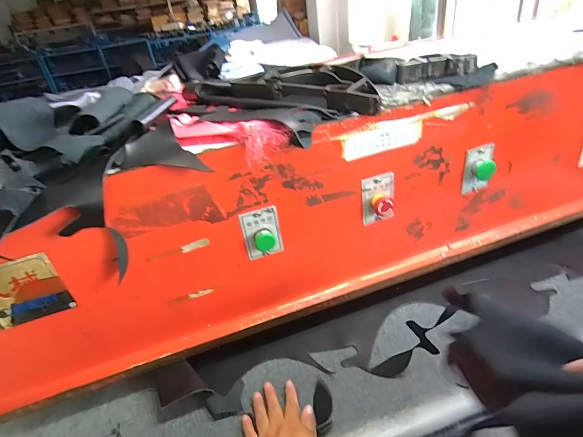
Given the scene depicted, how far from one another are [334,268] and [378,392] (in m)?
0.237

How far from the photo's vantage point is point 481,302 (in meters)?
0.418

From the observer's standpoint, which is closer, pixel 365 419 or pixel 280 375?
pixel 365 419

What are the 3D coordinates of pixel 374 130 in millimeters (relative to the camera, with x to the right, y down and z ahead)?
(131, -140, 543)

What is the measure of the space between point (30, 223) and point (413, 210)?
59.2cm

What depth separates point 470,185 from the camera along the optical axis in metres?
0.662

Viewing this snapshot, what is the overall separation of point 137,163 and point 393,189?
0.418 meters

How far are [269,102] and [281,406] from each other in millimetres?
506

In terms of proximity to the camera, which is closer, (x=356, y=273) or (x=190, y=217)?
(x=190, y=217)

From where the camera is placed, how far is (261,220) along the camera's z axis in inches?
21.81

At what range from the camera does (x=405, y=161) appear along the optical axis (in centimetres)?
59.6

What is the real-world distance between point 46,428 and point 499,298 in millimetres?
851

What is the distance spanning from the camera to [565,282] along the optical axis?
0.693 meters

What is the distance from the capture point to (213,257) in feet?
2.029

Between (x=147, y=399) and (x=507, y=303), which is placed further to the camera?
(x=507, y=303)

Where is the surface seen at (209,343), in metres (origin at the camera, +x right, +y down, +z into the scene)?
(-0.150, 0.228, 0.628)

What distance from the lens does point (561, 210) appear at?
78.9 centimetres

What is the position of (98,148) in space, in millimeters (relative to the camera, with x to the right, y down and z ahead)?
(-273, -98, 485)

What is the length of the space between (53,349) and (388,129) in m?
0.635

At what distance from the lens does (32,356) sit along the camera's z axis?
54.5 centimetres

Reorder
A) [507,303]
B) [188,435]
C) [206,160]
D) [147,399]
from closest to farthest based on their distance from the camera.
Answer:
1. [206,160]
2. [188,435]
3. [147,399]
4. [507,303]

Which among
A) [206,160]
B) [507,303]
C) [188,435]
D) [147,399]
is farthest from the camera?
[507,303]

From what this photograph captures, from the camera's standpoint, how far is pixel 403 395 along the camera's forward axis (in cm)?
55.7
